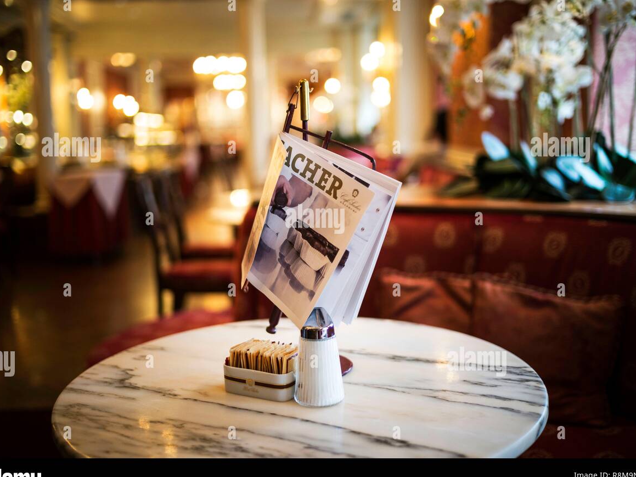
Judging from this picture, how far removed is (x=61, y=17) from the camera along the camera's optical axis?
11.4 meters

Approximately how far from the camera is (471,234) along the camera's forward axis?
7.27 ft

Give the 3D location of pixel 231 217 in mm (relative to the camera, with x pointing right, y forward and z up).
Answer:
(-489, 3470, 118)

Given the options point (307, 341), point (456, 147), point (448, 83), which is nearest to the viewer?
point (307, 341)

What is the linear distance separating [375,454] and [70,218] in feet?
19.8

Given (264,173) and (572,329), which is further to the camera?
(264,173)

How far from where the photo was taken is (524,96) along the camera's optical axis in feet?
8.64

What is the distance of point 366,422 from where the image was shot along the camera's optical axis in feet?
3.49

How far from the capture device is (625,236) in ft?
6.15

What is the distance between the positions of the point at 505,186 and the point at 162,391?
1.70m

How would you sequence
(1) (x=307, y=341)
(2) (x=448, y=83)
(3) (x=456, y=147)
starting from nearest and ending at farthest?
(1) (x=307, y=341)
(2) (x=448, y=83)
(3) (x=456, y=147)

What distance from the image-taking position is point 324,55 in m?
16.2

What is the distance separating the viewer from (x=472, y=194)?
2.60 metres

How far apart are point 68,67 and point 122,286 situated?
871 cm

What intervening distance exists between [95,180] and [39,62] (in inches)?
109

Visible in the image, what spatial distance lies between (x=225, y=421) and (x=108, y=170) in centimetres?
603

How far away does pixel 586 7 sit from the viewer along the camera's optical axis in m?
2.06

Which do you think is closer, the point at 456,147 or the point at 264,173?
the point at 456,147

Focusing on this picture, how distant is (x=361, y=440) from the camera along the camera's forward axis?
1.00 meters

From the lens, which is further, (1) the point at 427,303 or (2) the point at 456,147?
(2) the point at 456,147

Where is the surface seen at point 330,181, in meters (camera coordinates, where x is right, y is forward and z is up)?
(0.02, 1.07, 0.10)

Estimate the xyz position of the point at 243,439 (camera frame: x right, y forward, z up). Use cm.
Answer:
(-12, 101, -33)

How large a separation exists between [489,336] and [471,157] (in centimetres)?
323
